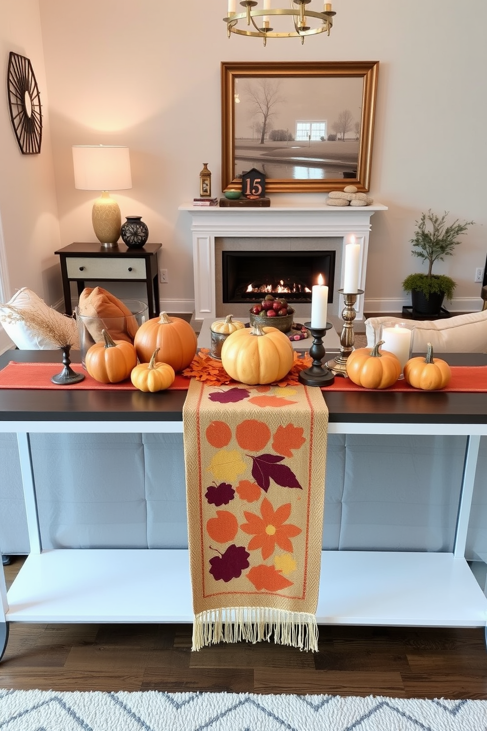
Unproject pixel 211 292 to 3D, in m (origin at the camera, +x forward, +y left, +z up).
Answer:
(4.98, 0.27, 0.63)

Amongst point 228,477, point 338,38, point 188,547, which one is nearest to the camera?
point 228,477

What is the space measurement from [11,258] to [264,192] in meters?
2.12

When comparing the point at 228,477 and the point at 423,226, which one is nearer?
the point at 228,477

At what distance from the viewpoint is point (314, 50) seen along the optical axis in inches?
182

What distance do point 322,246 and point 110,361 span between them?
3.71 meters

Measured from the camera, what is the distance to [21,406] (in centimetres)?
145

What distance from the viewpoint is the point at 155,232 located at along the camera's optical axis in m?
5.12

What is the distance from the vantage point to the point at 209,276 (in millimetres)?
4953

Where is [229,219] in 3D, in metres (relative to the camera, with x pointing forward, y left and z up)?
(4.80, 0.12, 1.20)

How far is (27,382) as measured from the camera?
5.30 feet

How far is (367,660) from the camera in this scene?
1.70m

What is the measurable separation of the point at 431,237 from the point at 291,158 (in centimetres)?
139

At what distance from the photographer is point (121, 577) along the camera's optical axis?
5.87 feet

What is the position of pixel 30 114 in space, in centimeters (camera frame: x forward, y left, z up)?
(444, 163, 192)

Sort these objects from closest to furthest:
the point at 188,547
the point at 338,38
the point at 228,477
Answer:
the point at 228,477, the point at 188,547, the point at 338,38

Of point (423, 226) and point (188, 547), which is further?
point (423, 226)

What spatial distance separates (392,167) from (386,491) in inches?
150

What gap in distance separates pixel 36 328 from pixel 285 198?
12.4 feet

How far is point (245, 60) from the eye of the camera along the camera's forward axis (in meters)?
4.66

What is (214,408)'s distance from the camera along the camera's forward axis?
143cm

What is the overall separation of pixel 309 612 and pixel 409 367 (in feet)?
2.40

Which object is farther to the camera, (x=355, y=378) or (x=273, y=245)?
(x=273, y=245)
